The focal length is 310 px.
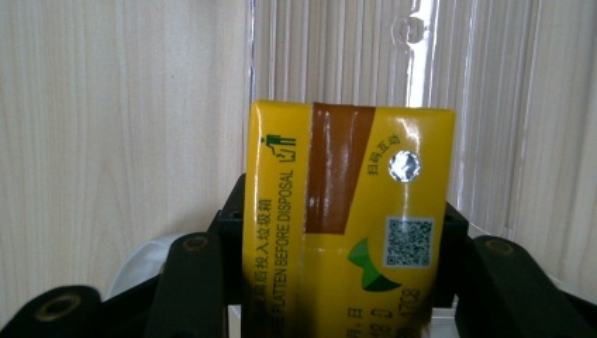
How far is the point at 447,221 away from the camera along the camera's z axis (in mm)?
78

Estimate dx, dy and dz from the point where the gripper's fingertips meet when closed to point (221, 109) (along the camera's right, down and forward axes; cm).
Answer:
(-5.3, -4.3, 6.4)

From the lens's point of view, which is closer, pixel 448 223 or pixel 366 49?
pixel 448 223

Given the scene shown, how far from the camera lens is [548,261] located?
18.5cm

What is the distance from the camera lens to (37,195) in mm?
183

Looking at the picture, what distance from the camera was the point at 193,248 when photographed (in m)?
0.071

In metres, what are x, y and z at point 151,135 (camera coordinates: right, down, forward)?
(-0.085, -0.020, 0.178)

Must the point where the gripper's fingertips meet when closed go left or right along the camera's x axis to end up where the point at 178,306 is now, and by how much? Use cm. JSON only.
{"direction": "left", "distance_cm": 3.0}

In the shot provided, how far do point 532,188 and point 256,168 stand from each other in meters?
0.186

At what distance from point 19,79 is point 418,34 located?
231 mm

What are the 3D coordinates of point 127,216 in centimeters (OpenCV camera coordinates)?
(-10.2, 2.8, 18.3)

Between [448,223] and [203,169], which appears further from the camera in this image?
[203,169]

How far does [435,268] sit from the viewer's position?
7.0 centimetres

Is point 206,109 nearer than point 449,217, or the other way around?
point 449,217

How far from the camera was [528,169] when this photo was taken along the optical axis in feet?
0.584

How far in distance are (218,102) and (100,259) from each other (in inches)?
4.78

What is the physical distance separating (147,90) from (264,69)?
0.225 ft

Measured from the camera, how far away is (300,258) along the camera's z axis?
7.0 centimetres

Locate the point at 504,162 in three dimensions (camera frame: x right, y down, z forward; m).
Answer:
(0.122, -0.004, 0.178)

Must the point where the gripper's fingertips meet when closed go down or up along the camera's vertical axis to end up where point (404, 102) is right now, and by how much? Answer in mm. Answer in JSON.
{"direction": "up", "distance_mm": 47}

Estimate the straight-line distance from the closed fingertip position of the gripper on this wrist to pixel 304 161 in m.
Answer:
0.046

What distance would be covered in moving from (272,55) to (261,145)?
0.121 meters

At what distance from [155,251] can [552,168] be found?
23.0 centimetres

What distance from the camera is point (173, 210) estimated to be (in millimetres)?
183

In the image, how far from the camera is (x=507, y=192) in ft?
0.589
